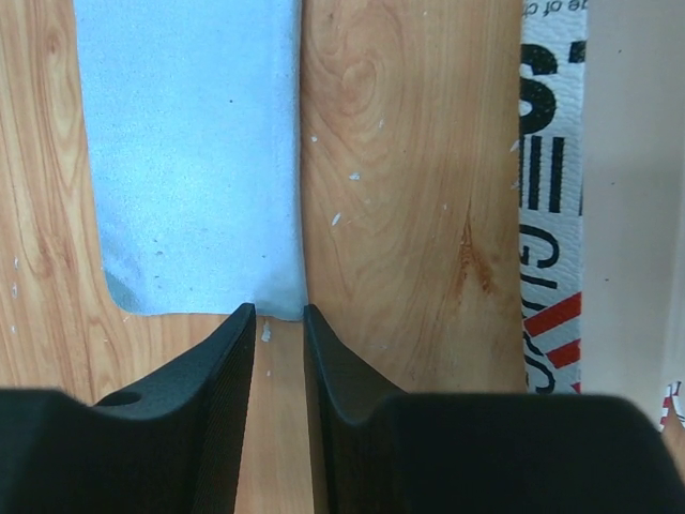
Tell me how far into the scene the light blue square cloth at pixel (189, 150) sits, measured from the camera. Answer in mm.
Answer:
137 mm.
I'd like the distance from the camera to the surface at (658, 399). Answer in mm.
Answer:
148 mm.
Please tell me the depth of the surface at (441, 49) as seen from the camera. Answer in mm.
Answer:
126 mm.
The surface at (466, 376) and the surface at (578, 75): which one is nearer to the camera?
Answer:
The surface at (578, 75).
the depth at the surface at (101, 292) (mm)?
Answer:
155 mm.
